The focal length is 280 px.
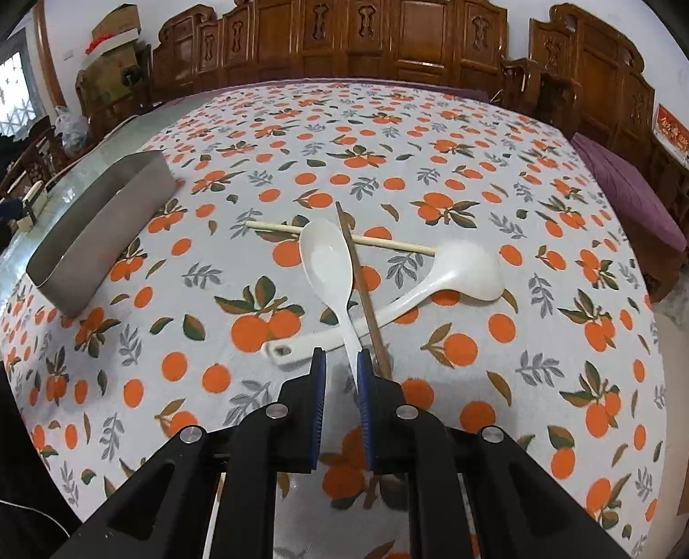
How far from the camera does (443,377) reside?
0.142 meters

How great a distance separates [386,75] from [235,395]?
127.0 cm

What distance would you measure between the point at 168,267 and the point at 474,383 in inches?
9.60

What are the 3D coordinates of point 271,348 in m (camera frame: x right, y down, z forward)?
(-0.042, 0.040, 0.153)

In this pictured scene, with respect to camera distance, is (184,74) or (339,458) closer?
(339,458)

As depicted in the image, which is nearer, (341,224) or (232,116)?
(341,224)

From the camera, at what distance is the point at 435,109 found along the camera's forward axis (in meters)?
0.402

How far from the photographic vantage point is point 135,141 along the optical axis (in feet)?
1.601

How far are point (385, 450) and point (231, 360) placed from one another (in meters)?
0.118

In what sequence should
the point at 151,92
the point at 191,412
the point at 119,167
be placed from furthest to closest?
the point at 151,92 > the point at 119,167 > the point at 191,412

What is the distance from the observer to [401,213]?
0.743ft

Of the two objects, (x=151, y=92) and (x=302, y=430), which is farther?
(x=151, y=92)

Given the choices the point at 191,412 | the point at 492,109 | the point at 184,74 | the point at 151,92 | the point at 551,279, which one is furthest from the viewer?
the point at 151,92

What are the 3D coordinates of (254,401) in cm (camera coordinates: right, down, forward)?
(-5.0, 6.8, 13.8)

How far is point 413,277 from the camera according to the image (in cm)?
18.5

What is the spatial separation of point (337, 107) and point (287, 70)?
3.328 ft

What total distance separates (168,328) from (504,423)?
0.737 ft

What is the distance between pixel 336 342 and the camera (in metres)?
0.158

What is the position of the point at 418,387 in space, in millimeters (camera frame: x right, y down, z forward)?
(40, 58, 140)

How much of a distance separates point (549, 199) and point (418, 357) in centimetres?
25.3

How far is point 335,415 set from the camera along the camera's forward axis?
13.3cm

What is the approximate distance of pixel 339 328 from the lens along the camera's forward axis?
163 millimetres

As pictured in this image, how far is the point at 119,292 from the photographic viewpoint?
7.54 inches
